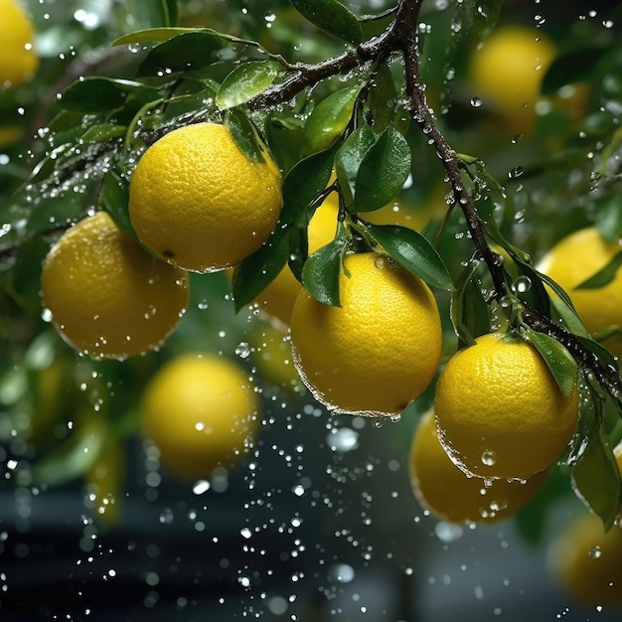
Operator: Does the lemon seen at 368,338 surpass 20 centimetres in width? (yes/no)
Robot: no
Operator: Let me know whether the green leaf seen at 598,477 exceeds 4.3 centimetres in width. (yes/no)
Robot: no
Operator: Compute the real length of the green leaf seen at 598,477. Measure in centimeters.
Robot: 4.5 centimetres
